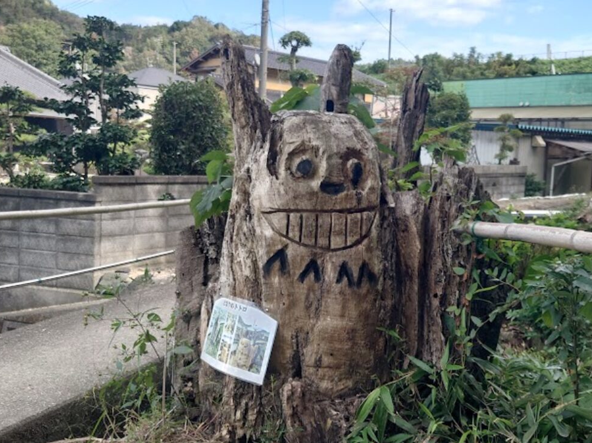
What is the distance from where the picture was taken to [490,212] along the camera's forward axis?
2443mm

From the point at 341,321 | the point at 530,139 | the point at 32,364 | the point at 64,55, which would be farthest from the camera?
the point at 530,139

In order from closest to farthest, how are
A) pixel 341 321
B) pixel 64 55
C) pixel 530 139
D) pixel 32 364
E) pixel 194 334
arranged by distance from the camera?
pixel 341 321 → pixel 194 334 → pixel 32 364 → pixel 64 55 → pixel 530 139

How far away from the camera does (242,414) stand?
237cm

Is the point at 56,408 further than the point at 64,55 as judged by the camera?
No

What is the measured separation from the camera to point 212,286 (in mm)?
2591

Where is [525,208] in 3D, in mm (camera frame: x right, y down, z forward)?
(3839, -217, 10287)

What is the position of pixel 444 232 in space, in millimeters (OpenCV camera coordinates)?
(589, 44, 2436)

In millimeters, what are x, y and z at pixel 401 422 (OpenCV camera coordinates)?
(373, 710, 2169)

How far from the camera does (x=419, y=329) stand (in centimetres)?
244

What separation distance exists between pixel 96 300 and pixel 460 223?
4.85 metres

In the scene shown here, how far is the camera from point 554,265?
6.94 ft

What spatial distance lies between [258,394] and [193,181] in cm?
652

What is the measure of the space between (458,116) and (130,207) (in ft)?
53.0

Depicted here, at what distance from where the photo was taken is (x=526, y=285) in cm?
226

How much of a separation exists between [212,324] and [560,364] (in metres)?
1.52

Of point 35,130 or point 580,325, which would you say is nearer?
point 580,325

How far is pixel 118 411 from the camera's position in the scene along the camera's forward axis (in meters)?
2.87

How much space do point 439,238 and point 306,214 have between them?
1.84 ft

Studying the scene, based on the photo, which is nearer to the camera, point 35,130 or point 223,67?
point 223,67

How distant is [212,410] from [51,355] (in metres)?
1.73

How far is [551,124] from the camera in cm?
2569

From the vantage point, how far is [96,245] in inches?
290
